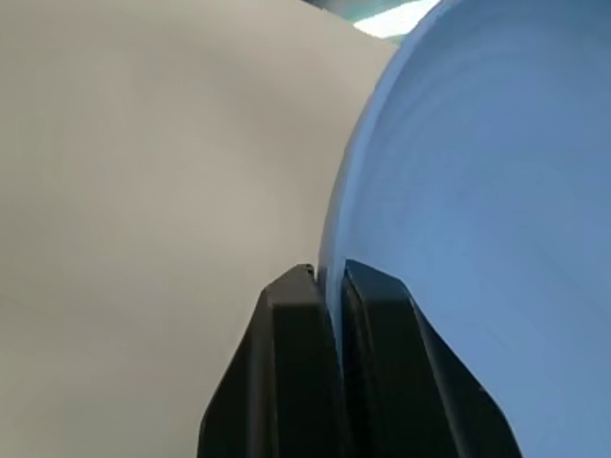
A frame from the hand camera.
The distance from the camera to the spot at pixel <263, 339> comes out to 8 centimetres.
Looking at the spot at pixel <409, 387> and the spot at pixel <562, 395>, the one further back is the spot at pixel <562, 395>.
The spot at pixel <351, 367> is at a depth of 8 centimetres.
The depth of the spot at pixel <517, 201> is 15 centimetres.
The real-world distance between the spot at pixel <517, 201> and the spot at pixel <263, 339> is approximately 9 centimetres.
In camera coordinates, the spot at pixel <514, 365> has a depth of 14 centimetres.
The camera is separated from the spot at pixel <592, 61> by 16 centimetres.
